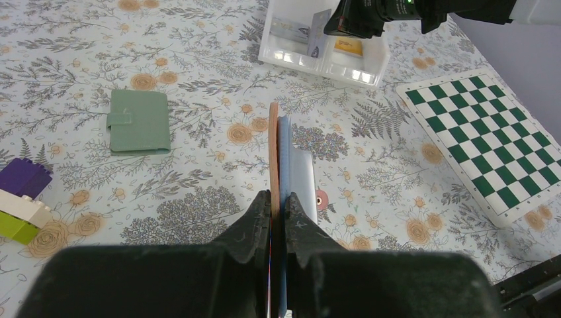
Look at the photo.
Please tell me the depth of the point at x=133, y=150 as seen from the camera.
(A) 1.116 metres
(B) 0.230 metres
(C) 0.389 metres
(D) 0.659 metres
(C) 0.389 metres
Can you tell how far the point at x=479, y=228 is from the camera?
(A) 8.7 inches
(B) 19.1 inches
(B) 19.1 inches
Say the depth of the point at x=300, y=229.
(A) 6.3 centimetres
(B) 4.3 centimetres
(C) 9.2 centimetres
(C) 9.2 centimetres
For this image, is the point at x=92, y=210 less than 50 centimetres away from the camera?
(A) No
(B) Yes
(B) Yes
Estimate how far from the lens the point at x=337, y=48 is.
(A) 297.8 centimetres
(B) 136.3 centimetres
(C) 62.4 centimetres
(C) 62.4 centimetres
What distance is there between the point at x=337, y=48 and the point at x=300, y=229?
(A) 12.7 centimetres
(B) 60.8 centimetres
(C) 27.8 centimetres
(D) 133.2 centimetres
(B) 60.8 centimetres
